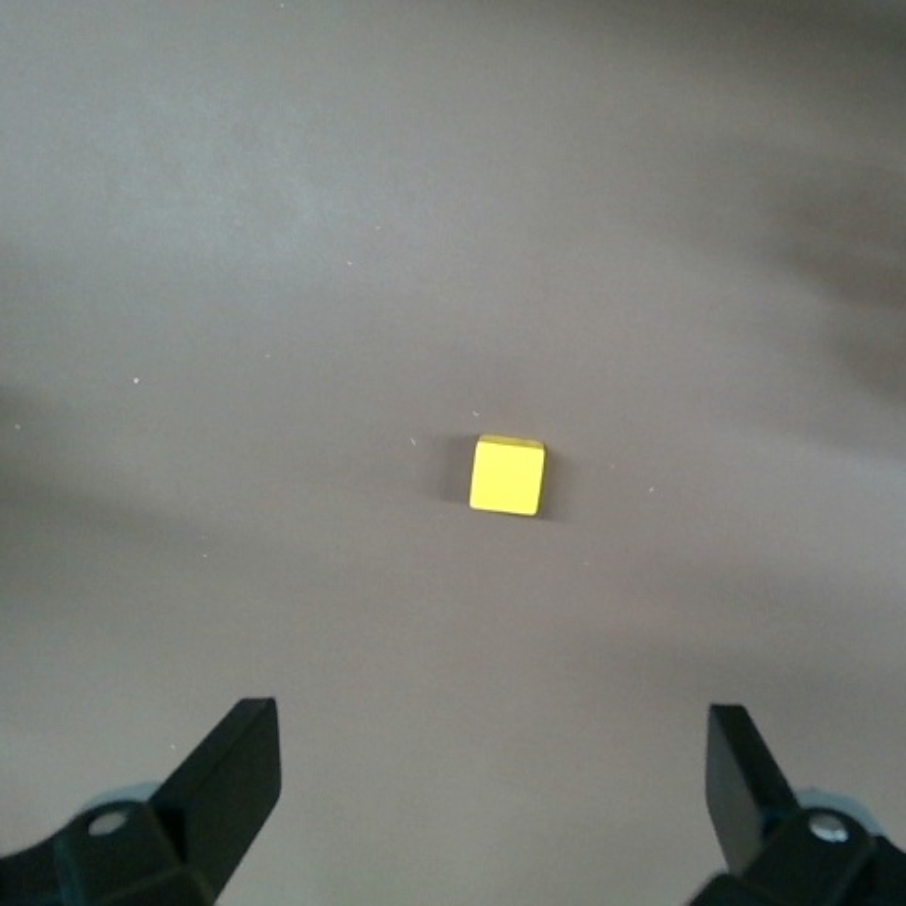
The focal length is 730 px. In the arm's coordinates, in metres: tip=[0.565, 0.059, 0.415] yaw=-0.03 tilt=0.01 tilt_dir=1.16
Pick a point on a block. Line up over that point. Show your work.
Block: at (508, 478)
Where the gripper would land: (527, 482)
Offset right in the image ~ -0.013 m
Offset up in the image ~ 0.003 m
Image right, in the arm's axes = (cos(yaw), sin(yaw)) = (cos(-0.03), sin(-0.03)) = (1.000, -0.030)
Image up, in the arm's axes = (-sin(yaw), cos(yaw)) = (0.030, 1.000)
Move = offset right * image right + offset up * image up = -0.013 * (1.000, -0.030) + 0.003 * (0.030, 1.000) = (-0.013, 0.003) m
New position = tip + move = (0.565, 0.059) + (-0.013, 0.003) = (0.552, 0.062) m
Length of the move = sqrt((-0.013)**2 + 0.003**2) = 0.013 m
Lined up before the move (within 0.02 m)? 0.013 < 0.02, so yes
